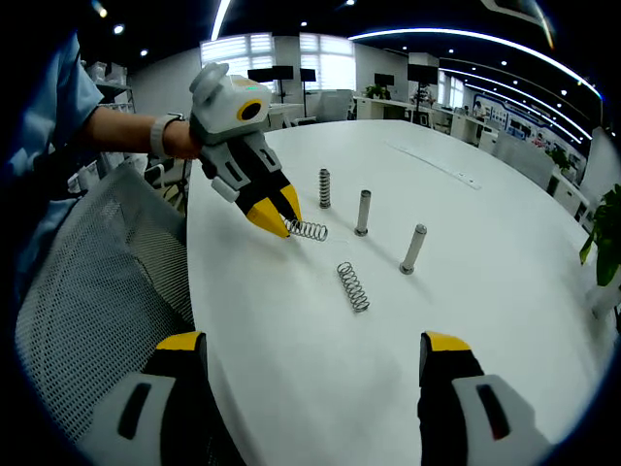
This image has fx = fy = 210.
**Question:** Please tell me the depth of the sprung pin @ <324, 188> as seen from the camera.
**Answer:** 11.3 in, roughly.

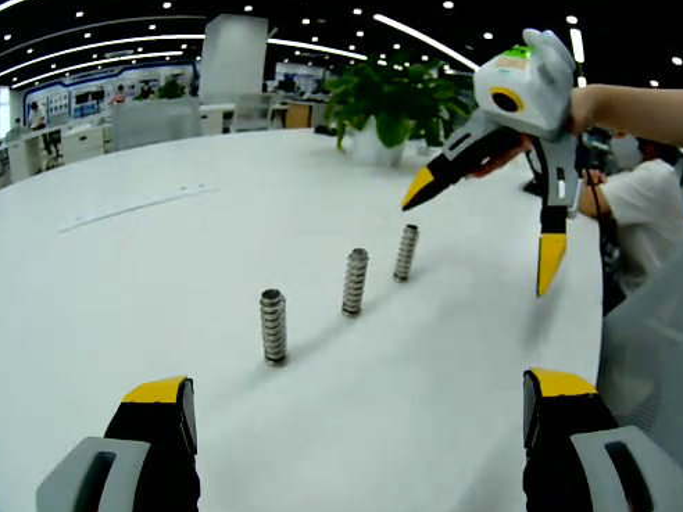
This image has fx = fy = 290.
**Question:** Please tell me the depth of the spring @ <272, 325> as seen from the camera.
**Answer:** 6.7 in, roughly.

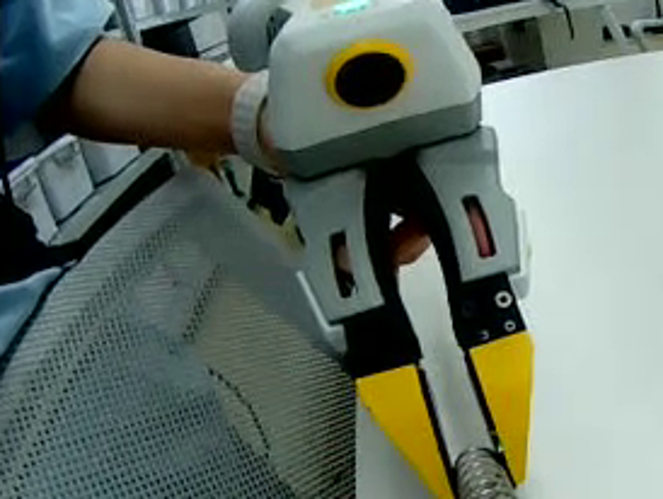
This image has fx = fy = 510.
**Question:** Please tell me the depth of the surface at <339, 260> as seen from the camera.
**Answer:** 7.5 in, roughly.

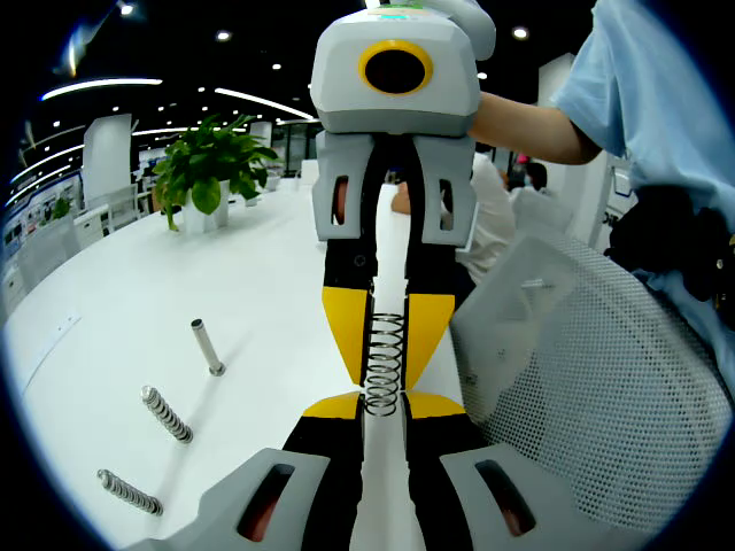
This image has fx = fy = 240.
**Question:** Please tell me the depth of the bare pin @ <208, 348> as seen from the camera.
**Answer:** 6.6 in, roughly.

